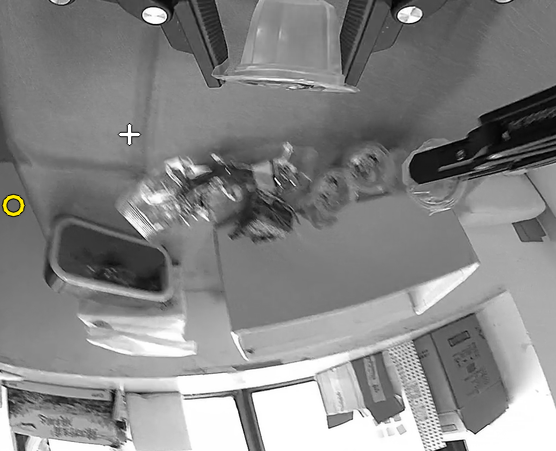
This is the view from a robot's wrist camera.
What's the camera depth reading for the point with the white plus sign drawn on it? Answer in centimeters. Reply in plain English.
About 22.2 centimeters from the camera.

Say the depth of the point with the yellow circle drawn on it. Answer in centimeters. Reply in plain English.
About 52.9 centimeters.

